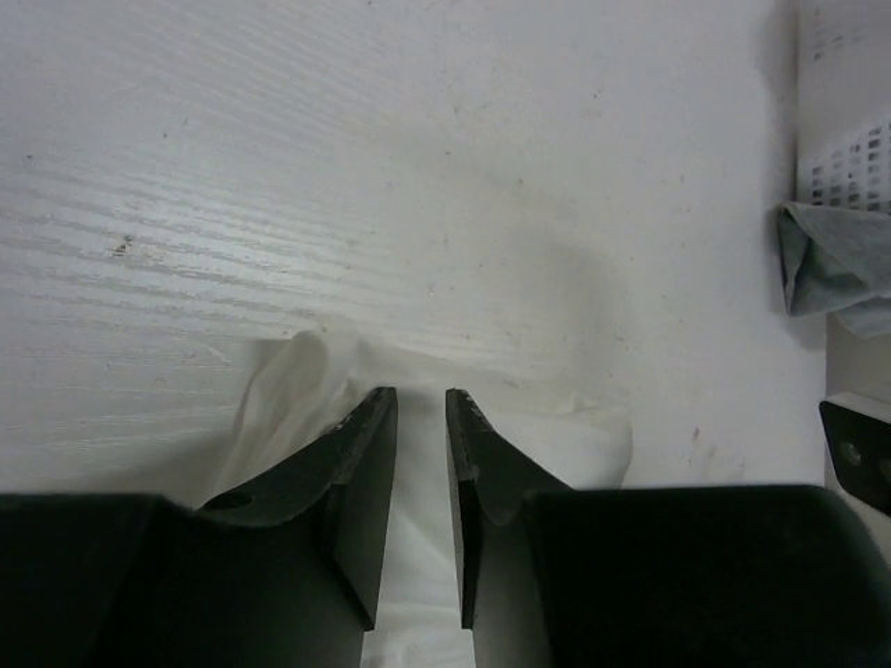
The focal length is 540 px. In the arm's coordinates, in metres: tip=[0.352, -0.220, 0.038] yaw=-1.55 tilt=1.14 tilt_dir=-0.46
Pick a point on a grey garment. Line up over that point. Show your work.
Grey garment: at (833, 249)
Spot straight below the gripper: (366, 399)
Error right in the picture ≈ 0.415 m
Error up in the picture ≈ 0.103 m
Picture right, in the arm's axes = (cos(yaw), sin(yaw)) = (cos(-1.55), sin(-1.55)) = (0.021, -1.000)
Picture up, in the arm's axes = (-sin(yaw), cos(yaw)) = (1.000, 0.021)
Move = error right * picture right + error up * picture up = 0.415 * (0.021, -1.000) + 0.103 * (1.000, 0.021) = (0.112, -0.413) m
New position = tip + move = (0.352, -0.220) + (0.112, -0.413) = (0.464, -0.633) m
Length of the move = sqrt(0.112^2 + (-0.413)^2) = 0.428 m
Lined up already (within 0.02 m)? 0.428 >= 0.02, so no
